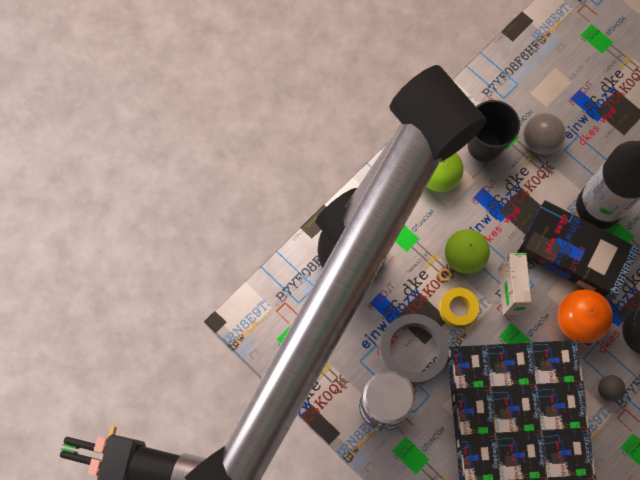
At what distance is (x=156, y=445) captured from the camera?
93.31 inches

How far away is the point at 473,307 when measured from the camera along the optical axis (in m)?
1.575

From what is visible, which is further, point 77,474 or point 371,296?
point 77,474

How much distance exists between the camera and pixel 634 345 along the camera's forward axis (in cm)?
155.9

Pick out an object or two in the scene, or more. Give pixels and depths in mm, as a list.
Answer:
- can (386, 401): 1441 mm

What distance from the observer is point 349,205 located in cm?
144.1

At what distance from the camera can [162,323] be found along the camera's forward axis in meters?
2.452

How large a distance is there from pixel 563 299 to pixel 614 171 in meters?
0.221

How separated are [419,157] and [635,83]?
2.084ft

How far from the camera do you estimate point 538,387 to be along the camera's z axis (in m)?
1.508

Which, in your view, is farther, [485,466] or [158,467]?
[485,466]

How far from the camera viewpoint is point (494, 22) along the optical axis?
269.7cm

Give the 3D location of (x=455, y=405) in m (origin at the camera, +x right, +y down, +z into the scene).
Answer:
(0.201, 0.245, 1.518)

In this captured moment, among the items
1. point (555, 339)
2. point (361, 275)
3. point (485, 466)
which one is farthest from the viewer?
point (555, 339)

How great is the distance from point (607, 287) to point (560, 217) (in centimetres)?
12.9

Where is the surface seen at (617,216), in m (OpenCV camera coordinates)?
(0.457, -0.036, 1.574)

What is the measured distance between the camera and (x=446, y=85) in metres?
1.242

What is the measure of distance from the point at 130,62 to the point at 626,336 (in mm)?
1562
